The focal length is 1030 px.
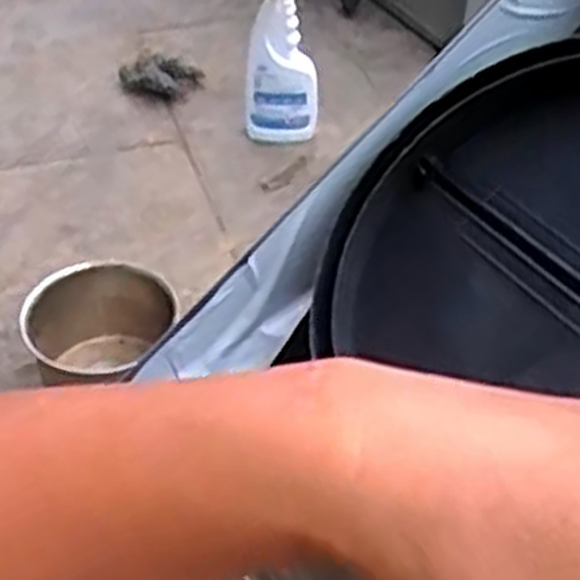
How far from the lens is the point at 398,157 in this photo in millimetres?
409

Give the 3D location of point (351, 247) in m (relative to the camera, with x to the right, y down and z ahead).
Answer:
(0.024, -0.016, 0.402)

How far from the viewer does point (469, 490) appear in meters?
0.20

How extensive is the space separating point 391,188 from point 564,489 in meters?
0.23

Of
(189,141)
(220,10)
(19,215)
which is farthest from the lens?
(220,10)

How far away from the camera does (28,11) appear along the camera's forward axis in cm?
164.5

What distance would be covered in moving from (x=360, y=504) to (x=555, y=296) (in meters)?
0.20

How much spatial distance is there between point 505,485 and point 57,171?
3.941 feet

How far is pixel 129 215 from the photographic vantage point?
1.27 meters

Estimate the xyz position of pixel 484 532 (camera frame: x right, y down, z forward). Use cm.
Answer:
(3.7, 4.6, 19.4)

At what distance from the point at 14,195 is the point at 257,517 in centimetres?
113.9

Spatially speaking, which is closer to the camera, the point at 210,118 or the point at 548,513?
the point at 548,513

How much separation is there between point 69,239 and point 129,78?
1.126 feet

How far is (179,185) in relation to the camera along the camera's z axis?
4.325 ft

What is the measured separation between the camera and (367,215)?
406mm

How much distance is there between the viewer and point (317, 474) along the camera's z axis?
8.05 inches

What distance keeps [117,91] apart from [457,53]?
1144 millimetres

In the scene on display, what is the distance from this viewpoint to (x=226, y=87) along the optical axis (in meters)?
1.54

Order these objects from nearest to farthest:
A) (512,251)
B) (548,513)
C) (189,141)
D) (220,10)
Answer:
(548,513), (512,251), (189,141), (220,10)

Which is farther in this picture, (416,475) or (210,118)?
(210,118)

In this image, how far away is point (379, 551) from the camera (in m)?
0.20

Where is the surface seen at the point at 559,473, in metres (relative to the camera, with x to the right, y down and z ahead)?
(0.051, 0.035, 0.194)

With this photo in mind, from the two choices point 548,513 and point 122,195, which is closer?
point 548,513
